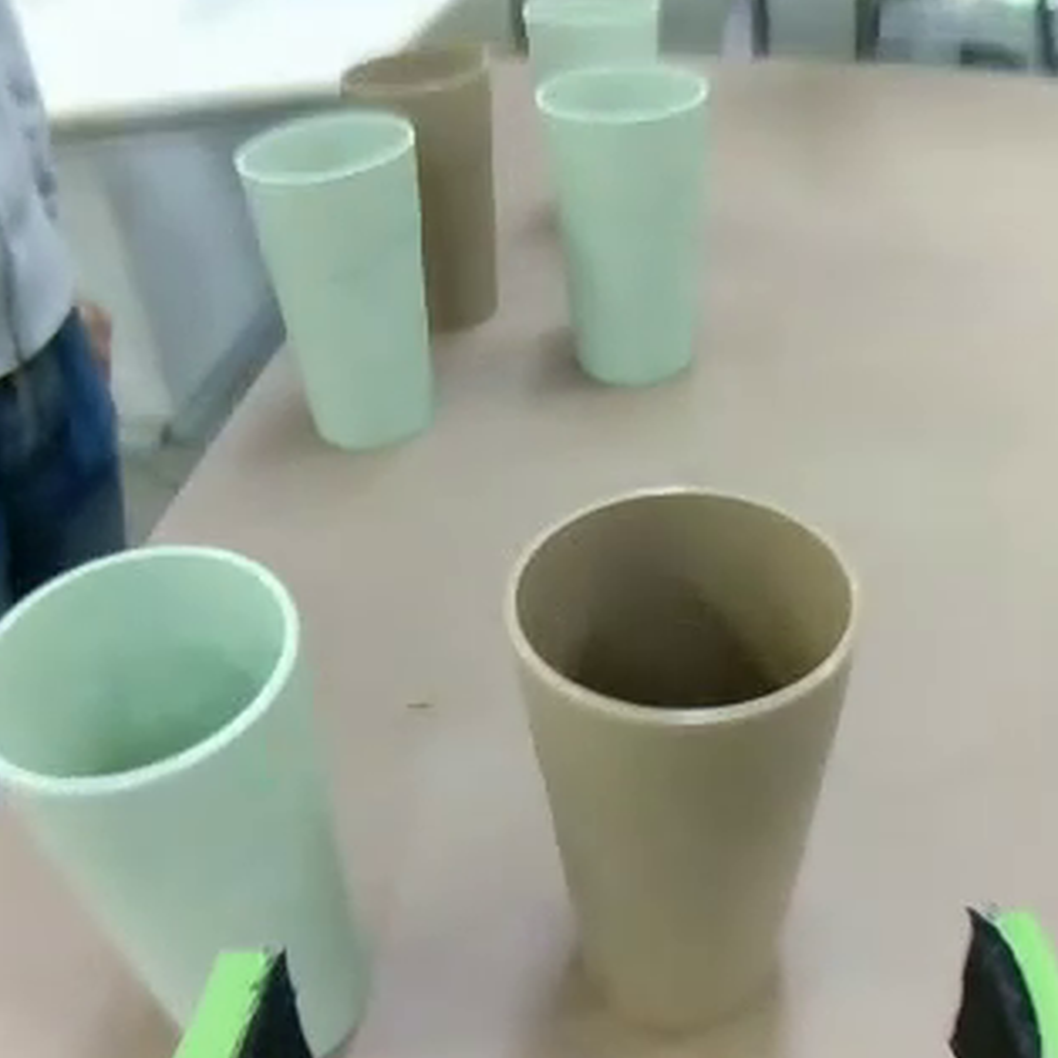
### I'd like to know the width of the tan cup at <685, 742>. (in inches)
Looks like 2.8 inches.

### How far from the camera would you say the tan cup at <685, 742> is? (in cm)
26.8 centimeters, roughly.

